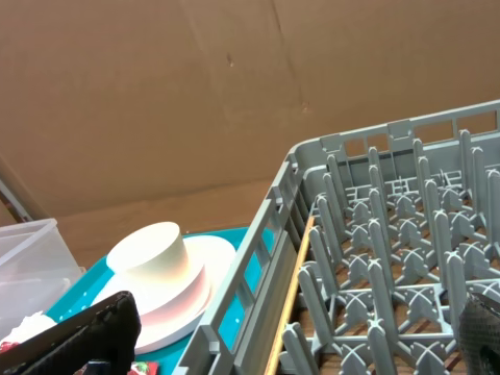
Relative to the jaws, the side-to-side position of the dish rack at (x=490, y=214) is eighteen centimetres right.
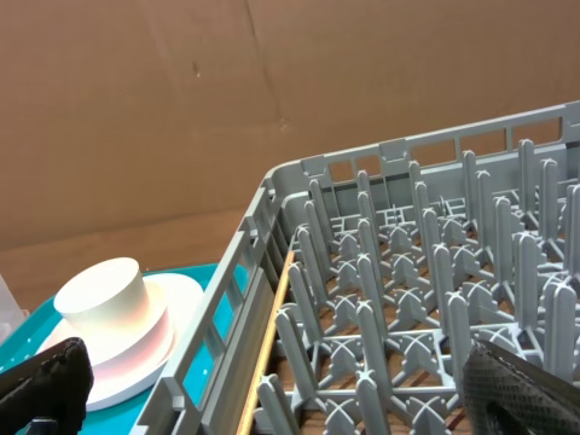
Relative to the jaws, the side-to-side position of the teal tray at (x=122, y=415) is thirteen centimetres left.
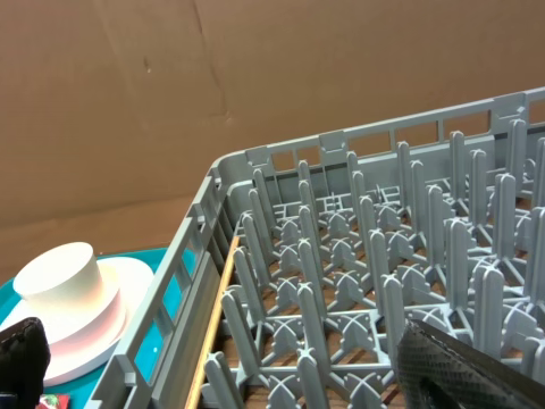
Relative to the jaws, the side-to-side position of the dish rack at (x=430, y=232) is eighteen centimetres right.
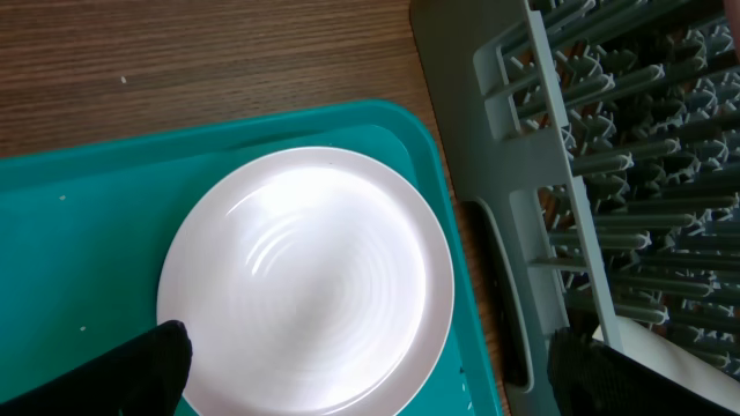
Relative to the jaws, the side-to-side position of the plate at (x=306, y=284) is four centimetres left.
